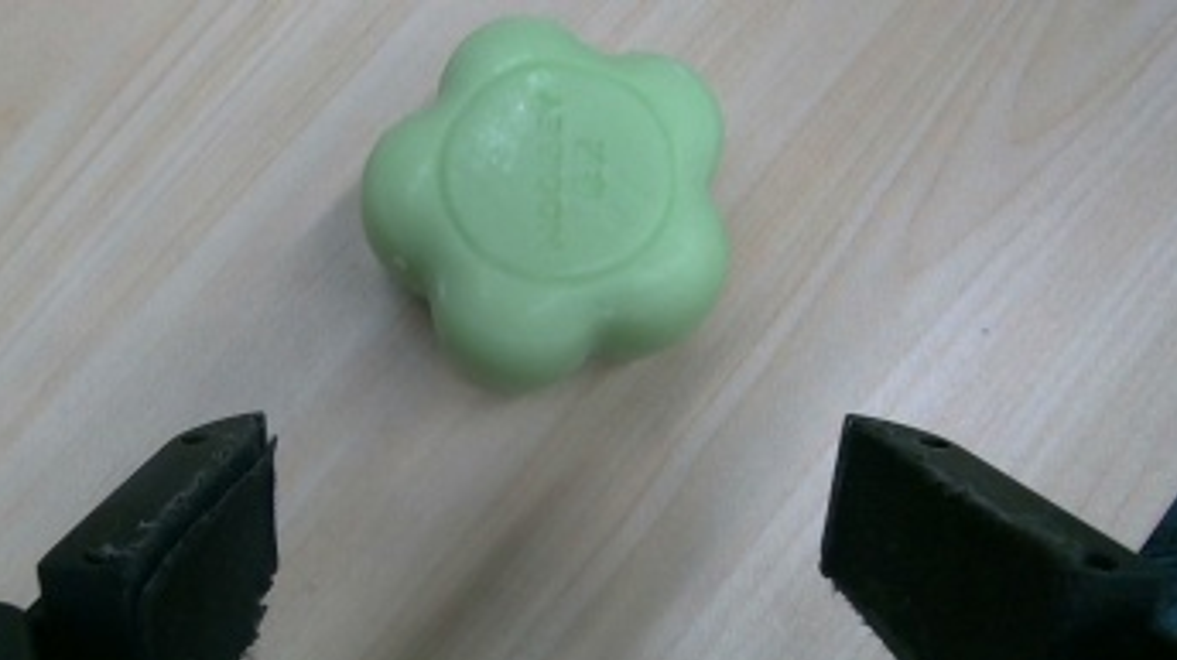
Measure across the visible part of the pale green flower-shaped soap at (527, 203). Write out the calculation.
True size: about 5.7 cm
Opposite edges: (364, 213), (709, 194)
Size in pixels = sqrt((709 - 364)^2 + (213 - 194)^2) = 346 px
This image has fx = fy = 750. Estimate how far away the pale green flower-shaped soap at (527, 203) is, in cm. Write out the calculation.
Distance from the camera = focal length * true size / size in pixels = 750 * 5.7 / 346 = 12.4 cm
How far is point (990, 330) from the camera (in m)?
0.152
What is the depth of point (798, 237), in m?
0.155
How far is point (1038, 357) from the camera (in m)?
0.152
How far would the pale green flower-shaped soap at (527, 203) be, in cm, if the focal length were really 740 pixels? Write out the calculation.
Distance from the camera = focal length * true size / size in pixels = 740 * 5.7 / 346 = 12.2 cm
